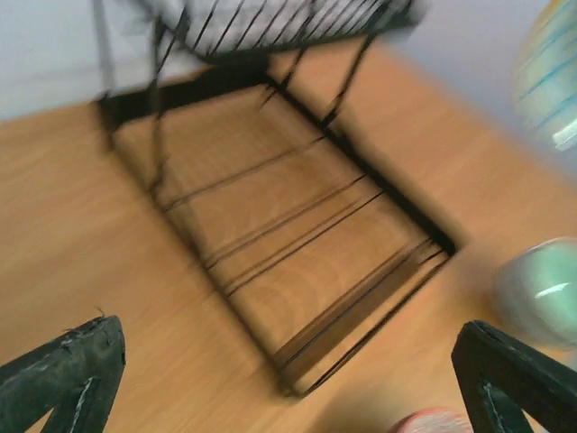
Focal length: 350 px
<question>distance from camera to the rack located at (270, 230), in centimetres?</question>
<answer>43.2 centimetres.</answer>
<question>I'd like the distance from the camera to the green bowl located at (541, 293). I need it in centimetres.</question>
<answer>39.9 centimetres.</answer>
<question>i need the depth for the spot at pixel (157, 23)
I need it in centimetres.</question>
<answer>24.9 centimetres.</answer>
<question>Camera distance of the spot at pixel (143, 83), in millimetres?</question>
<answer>549 millimetres.</answer>
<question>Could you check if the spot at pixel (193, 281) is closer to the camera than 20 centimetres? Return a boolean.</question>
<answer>False</answer>
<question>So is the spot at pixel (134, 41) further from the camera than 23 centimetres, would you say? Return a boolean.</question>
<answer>True</answer>
